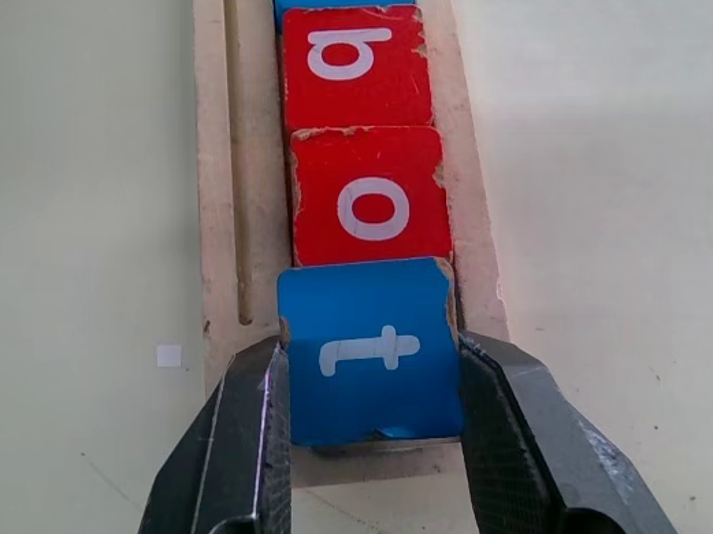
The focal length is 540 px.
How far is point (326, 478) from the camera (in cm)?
10.8
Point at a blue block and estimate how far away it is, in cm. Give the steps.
Pixel: (371, 345)
Edges: (363, 263), (376, 439)
Size in the image = √((376 - 363)² + (439 - 263)²) = 176 px
Real size ≈ 3.1 cm
Depth = focal length × real size / size in the image = 540 × 3.1 / 176 = 9.5 cm
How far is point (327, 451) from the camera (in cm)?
10.6
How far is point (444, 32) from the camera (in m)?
0.125
